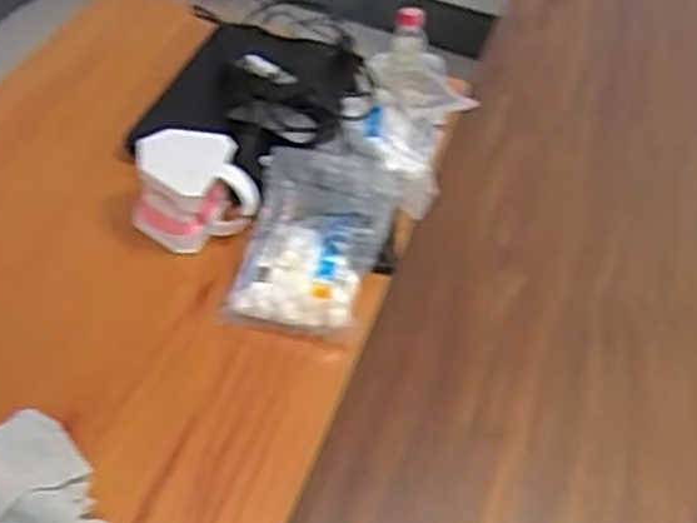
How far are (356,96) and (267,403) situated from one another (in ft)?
1.587

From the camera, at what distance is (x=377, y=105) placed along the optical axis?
3.772ft

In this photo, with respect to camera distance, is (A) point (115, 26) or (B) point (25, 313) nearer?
(B) point (25, 313)

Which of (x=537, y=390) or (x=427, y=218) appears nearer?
(x=537, y=390)

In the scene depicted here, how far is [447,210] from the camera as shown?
1063 mm

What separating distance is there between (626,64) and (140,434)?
3.238ft

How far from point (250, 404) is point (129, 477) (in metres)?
0.135

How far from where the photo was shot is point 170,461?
0.770 meters

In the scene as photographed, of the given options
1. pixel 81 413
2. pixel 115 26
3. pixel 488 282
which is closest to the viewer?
pixel 81 413

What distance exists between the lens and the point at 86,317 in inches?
34.67

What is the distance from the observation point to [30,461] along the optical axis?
68.9cm

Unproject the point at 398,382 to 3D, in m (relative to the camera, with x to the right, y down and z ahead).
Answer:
(0.046, 0.119, 0.867)

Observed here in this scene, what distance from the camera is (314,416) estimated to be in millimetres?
826

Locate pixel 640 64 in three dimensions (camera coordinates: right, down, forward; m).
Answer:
(0.423, -0.291, 1.449)

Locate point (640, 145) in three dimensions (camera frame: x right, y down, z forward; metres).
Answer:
(0.372, -0.148, 1.263)

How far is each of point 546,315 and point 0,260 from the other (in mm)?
588

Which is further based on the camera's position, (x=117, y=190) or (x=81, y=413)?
(x=117, y=190)

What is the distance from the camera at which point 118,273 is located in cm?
91.9

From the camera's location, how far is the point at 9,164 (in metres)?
0.995

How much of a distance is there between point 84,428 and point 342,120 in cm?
51.9

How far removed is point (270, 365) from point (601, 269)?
0.413 meters

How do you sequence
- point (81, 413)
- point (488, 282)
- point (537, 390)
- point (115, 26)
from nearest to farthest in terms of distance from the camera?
point (81, 413) < point (537, 390) < point (488, 282) < point (115, 26)

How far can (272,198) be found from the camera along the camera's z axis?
0.983 meters
